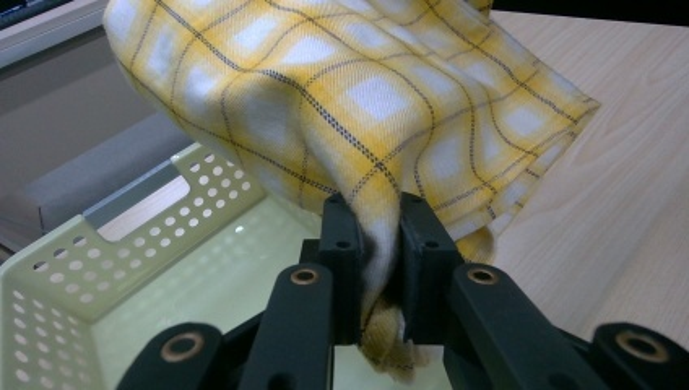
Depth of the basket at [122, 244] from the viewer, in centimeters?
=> 29.8 centimeters from the camera.
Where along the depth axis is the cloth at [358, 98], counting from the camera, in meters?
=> Roughly 0.087 meters from the viewpoint.
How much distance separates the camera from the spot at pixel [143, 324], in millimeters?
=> I'd say 289 millimeters.
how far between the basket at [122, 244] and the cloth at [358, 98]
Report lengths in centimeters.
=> It's about 29.2 centimeters.
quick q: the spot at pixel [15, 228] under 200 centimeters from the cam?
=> yes
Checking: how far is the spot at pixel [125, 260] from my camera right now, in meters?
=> The camera is 0.303 meters from the spot at pixel [125, 260].
